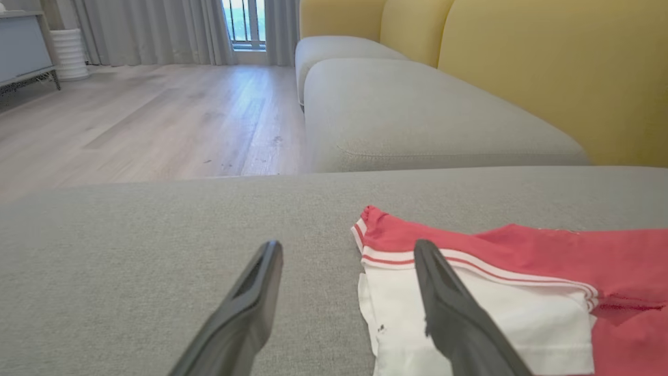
### Camera distance of the pale wooden floor at (115,120)?
A: 8775 mm B: 1852 mm C: 4031 mm
B

### Tell me the distance from the camera to the surface at (387,141).
A: 319 mm B: 628 mm C: 1238 mm
B

### Give the depth of the surface at (85,331) relative to the camera.
A: 47 mm B: 22 mm C: 98 mm D: 205 mm
D

